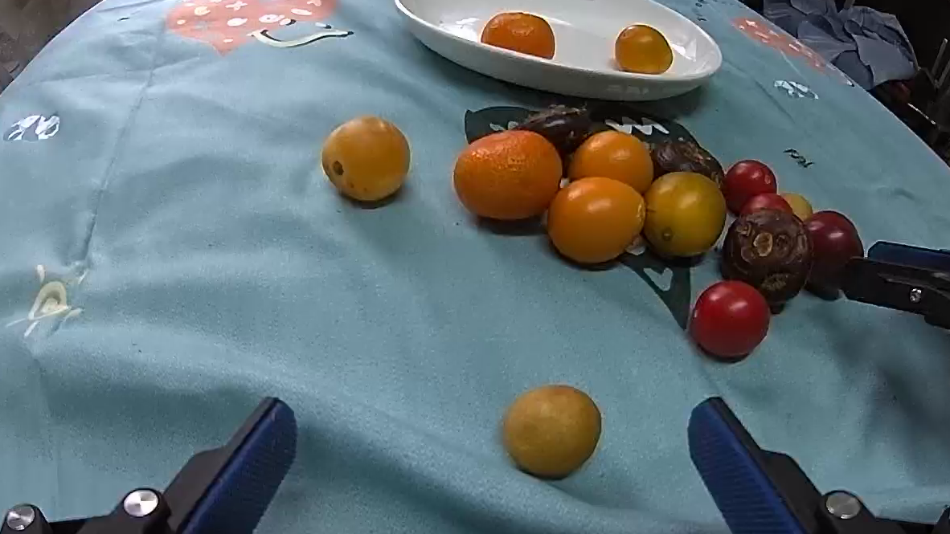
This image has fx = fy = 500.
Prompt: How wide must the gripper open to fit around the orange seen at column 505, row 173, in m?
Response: 0.043 meters

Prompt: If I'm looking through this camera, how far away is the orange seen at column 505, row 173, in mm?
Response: 189 millimeters

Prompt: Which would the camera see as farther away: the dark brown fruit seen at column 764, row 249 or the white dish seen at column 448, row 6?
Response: The white dish

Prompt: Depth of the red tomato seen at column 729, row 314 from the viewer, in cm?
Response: 16.3 centimeters

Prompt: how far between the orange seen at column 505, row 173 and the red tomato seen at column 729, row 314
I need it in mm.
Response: 100 millimeters

